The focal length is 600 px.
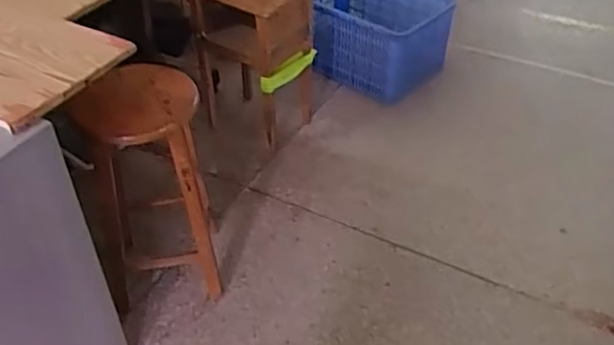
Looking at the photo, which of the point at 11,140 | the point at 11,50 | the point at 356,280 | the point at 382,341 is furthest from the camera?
the point at 356,280

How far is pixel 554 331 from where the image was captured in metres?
1.653

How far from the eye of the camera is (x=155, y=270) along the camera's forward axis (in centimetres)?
170.6

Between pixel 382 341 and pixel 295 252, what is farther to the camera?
pixel 295 252

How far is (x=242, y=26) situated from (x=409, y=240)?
88.4 centimetres

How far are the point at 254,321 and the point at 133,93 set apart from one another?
694 millimetres

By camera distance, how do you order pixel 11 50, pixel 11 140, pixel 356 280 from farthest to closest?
pixel 356 280 → pixel 11 50 → pixel 11 140

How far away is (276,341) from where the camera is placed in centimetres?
160.9

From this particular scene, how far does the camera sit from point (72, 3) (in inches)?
54.31

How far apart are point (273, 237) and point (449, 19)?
4.375ft

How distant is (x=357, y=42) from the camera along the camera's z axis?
2.528 metres

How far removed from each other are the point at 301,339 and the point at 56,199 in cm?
77.6

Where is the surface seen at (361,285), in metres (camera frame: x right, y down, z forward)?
(0.162, 0.334, 1.791)

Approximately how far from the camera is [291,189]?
6.894 ft

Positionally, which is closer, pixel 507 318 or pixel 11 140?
pixel 11 140

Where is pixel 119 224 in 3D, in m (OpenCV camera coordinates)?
(-0.461, 0.129, 1.486)

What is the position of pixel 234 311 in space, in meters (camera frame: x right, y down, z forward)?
(-0.203, 0.393, 1.705)

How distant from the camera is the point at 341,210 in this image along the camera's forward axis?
201.8 centimetres

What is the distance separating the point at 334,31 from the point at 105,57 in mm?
1533

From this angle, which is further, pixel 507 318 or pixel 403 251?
pixel 403 251

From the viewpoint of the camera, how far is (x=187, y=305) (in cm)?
172.6

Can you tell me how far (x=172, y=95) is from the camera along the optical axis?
1452 millimetres

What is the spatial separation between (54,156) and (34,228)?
167 mm
